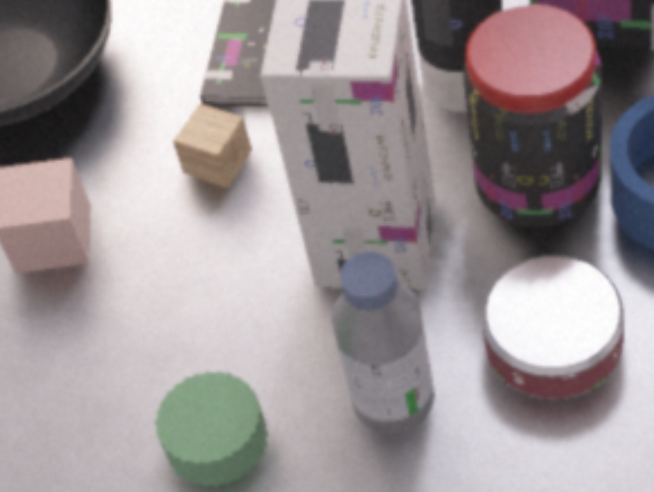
Q1. Tell me the distance between the camera and the spot at (395, 335). Use metres.
A1. 0.884 m

Q2. Tell me the distance between the camera and the cap near (210, 427). Use metres.
A2. 0.946 m

Q3. Tell me the distance between the camera and the jar near (535, 113). Use metres.
A3. 0.942 m

Q4. Tell me the distance between the camera and the spot at (253, 7). Use metres.
A4. 1.170 m

Q5. Tell me the distance between the camera and the can near (553, 328). Use metres.
A5. 0.944 m

Q6. Tell me the distance between the camera and the spot at (513, 37). Use metres.
A6. 0.960 m

Q7. I want to know how far the spot at (582, 14) is from the camera. Use metres.
A7. 1.093 m

